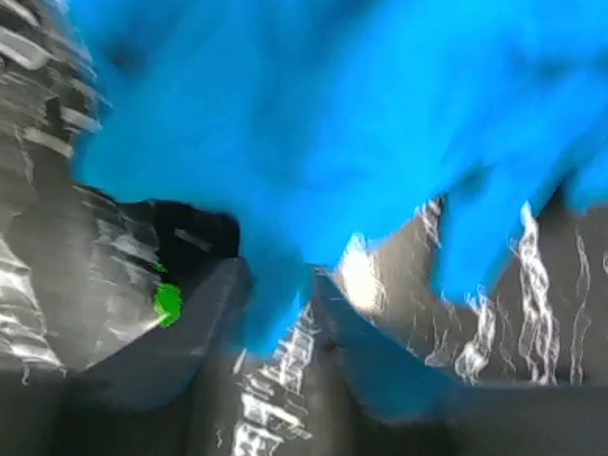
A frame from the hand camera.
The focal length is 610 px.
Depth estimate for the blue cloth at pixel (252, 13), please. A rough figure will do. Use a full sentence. The blue cloth at pixel (252, 13) sits 333 mm from the camera.
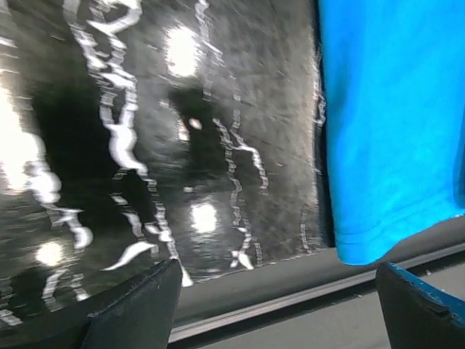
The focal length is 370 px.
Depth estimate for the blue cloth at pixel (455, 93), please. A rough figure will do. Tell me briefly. The blue cloth sits 207 mm from the camera.
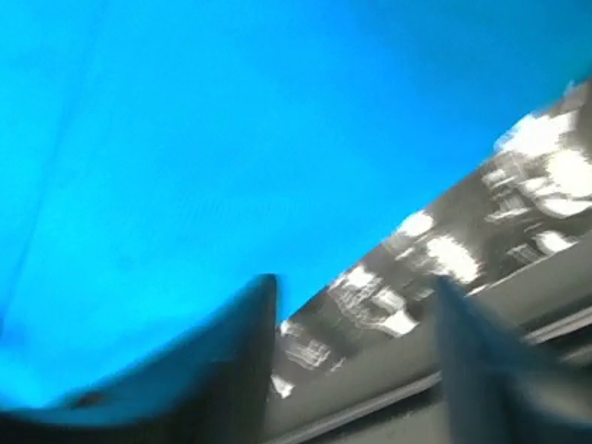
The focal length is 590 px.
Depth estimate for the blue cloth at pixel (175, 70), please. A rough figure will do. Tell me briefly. The blue cloth sits 214 mm from the camera.
